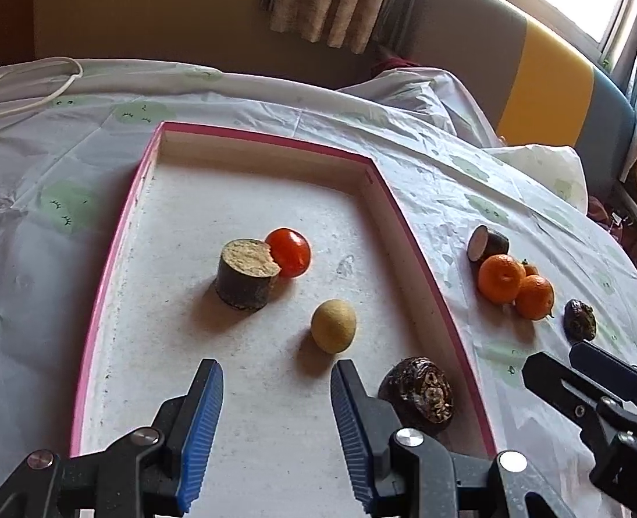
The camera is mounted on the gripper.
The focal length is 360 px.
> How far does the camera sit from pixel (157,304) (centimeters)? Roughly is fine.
18 cm
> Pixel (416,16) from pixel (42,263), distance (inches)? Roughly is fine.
44 in
